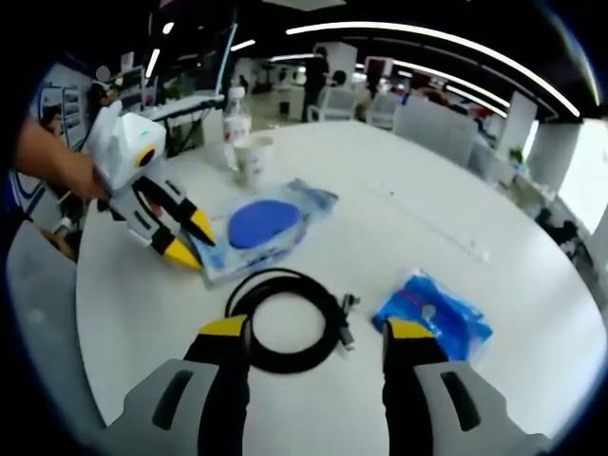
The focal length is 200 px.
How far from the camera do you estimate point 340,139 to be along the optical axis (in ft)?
2.070

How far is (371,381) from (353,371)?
0.021 metres

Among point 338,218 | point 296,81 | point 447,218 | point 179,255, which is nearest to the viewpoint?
point 179,255

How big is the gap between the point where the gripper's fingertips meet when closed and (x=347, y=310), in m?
0.066

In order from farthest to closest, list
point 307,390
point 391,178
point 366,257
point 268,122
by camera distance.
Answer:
point 268,122 → point 391,178 → point 366,257 → point 307,390

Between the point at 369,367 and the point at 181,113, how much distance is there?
65.9 cm

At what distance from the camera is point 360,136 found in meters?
0.699

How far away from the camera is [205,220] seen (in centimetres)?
22.4

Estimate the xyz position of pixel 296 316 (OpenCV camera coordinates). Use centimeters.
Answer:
(-1.6, 8.5, 18.8)

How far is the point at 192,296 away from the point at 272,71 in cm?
563.1

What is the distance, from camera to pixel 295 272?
0.724ft

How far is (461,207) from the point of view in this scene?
39.5 cm

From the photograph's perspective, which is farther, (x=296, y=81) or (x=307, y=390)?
(x=296, y=81)

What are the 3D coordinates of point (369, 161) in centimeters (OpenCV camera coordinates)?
(15.1, -18.9, 50.5)

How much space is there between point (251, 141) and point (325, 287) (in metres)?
0.293

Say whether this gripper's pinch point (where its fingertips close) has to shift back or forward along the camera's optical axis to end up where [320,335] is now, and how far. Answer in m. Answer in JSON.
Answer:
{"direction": "forward", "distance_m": 0.047}

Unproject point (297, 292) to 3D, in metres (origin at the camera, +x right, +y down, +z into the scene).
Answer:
(-0.016, 0.063, 0.202)

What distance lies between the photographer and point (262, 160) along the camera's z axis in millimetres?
316

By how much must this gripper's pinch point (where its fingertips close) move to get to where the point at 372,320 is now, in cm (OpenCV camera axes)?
(5.1, 3.8, 6.2)

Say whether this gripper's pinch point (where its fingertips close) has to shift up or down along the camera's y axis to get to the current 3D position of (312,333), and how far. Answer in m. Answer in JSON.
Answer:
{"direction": "down", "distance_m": 0.043}

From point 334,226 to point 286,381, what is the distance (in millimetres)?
215

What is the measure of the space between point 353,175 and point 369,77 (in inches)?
128.26

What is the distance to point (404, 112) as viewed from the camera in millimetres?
934

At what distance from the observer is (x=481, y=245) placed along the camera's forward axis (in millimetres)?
298

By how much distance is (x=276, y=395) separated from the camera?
0.418 feet

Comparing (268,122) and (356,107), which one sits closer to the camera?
(356,107)
